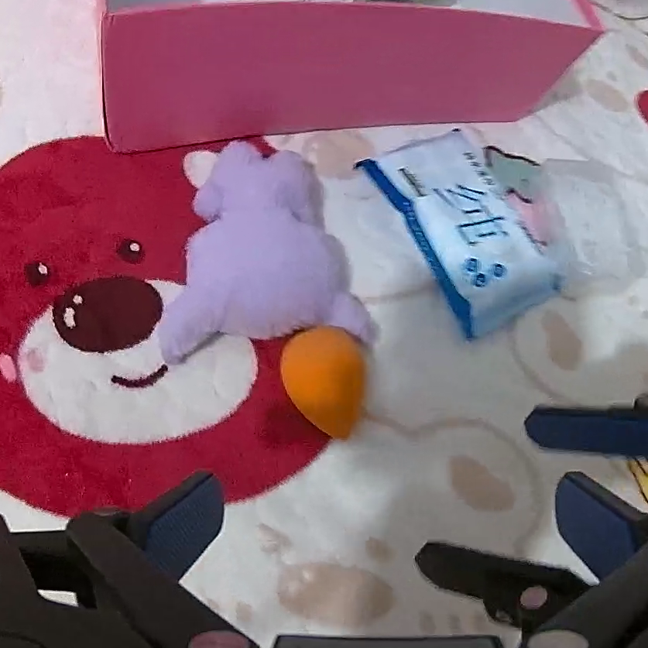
From the image, the width of the orange sponge egg is estimated at 0.04 meters.
Comparing the blue-and-white tissue pack with the orange sponge egg, the object at greater depth is the blue-and-white tissue pack.
The vector from the blue-and-white tissue pack seen at (492, 269) to the purple plush toy seen at (268, 272) has a length of 0.13 meters.
The purple plush toy lies at roughly 0.26 meters from the camera.
